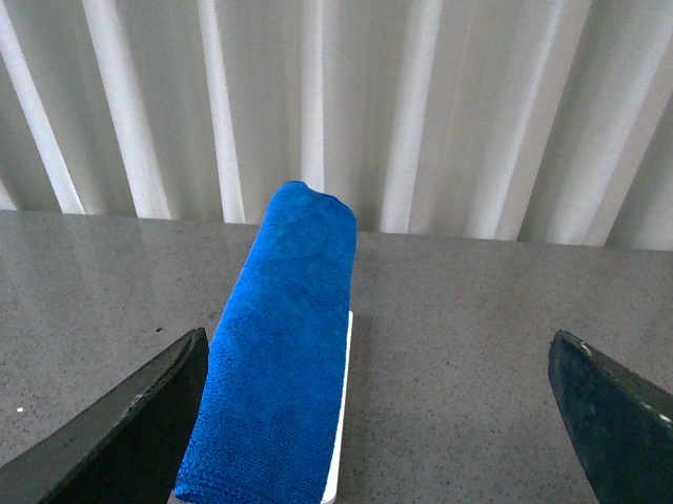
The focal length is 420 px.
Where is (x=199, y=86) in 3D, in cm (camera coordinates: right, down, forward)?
(-20.9, -26.3, 63.8)

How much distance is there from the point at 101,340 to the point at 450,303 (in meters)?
0.438

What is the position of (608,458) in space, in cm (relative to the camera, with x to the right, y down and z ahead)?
(5.3, 3.9, 8.2)

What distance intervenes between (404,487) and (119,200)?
68.9 cm

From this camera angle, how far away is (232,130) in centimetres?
63.7

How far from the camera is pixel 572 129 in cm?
65.0

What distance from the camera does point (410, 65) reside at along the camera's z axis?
58.6cm

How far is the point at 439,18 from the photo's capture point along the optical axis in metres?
0.540

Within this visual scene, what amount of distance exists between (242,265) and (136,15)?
1.235 ft

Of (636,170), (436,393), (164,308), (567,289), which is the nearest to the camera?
(436,393)

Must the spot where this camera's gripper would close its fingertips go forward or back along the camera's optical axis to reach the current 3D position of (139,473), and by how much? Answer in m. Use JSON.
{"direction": "back", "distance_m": 0.029}

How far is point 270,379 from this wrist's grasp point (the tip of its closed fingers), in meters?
0.187

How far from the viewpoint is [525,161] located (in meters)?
0.649

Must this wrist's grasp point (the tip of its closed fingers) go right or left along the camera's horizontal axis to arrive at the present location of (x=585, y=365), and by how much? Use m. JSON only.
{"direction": "right", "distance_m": 0.043}

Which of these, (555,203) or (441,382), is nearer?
(441,382)

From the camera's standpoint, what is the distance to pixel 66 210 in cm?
75.7

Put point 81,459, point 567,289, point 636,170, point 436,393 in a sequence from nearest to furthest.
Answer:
point 81,459, point 436,393, point 567,289, point 636,170

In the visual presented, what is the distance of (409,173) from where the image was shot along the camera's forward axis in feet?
2.185

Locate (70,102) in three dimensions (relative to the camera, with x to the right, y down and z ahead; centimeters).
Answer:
(-42.5, -25.1, 66.6)

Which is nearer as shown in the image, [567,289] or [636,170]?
[567,289]

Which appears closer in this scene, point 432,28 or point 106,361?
point 106,361

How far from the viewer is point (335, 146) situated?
65.2 centimetres

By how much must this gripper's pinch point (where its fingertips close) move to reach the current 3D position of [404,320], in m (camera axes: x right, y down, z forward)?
(0.078, 0.058, 0.435)

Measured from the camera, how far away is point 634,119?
1.972 ft

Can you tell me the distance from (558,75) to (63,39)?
72.1cm

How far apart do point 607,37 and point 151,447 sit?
72.8 centimetres

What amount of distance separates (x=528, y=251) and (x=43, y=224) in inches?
32.65
